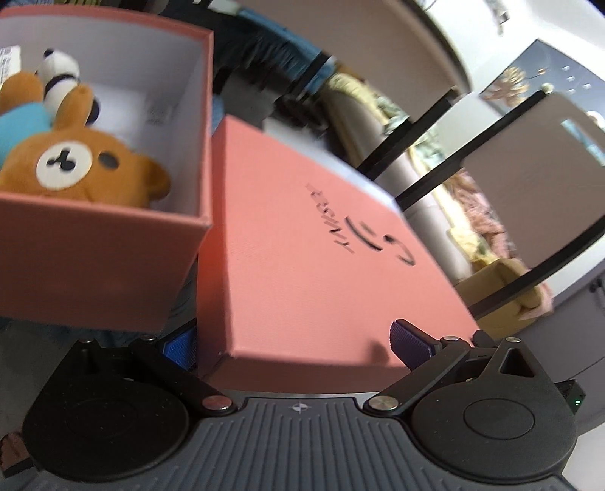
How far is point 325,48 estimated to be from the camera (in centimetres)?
45.7

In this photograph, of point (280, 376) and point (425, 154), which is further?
point (425, 154)

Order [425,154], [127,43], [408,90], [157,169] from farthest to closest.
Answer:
[425,154], [408,90], [127,43], [157,169]

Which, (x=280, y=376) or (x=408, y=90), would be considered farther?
(x=408, y=90)

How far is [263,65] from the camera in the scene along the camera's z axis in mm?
1626

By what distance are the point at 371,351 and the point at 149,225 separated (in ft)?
0.355

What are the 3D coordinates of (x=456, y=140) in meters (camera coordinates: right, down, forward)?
(1.372, -0.999, 2.055)

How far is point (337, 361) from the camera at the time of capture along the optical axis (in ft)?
0.363

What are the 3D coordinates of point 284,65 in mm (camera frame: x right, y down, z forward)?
(-99, -1248, 1567)

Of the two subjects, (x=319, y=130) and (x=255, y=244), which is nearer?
(x=255, y=244)

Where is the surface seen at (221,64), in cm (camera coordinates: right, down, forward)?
(-31.5, -76.5, 92.0)

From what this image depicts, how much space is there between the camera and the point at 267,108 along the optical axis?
1546 millimetres

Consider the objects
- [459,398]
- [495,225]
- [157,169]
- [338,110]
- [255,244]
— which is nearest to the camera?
[459,398]

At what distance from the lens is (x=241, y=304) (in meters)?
0.103

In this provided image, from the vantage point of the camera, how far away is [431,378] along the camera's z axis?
0.231 feet

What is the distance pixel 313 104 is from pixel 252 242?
7.062 ft

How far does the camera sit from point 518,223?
0.410 metres

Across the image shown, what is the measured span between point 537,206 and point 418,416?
0.544 m

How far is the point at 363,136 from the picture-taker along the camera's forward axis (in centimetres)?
143.3

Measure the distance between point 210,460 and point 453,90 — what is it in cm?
79.8

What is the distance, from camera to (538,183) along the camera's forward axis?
15.26 inches

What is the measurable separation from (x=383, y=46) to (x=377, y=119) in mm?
1054

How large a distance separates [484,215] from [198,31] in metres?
1.300
